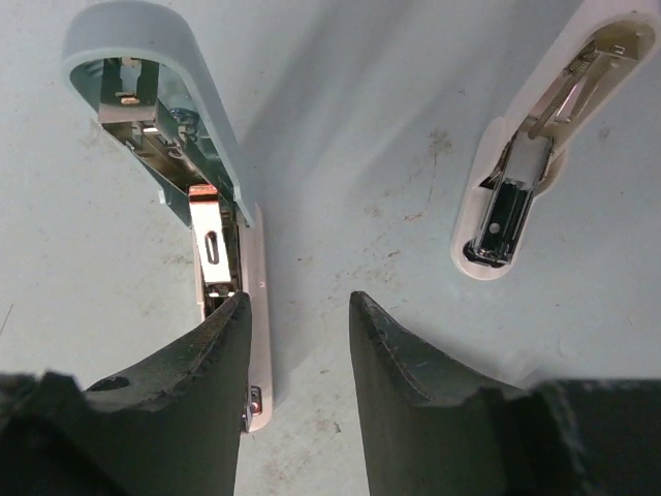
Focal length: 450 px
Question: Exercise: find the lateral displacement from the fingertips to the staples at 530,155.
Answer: right by 3.6 inches

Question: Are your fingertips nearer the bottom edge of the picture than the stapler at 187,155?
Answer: yes

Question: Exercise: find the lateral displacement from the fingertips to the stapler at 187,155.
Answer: left by 1.2 inches

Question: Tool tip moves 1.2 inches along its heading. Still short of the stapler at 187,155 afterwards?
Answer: no

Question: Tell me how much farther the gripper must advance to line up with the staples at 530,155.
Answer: 2.2 inches

